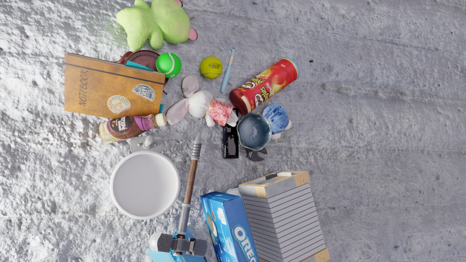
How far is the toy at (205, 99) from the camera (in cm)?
93.8
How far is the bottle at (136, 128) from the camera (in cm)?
86.8
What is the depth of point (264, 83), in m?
0.969
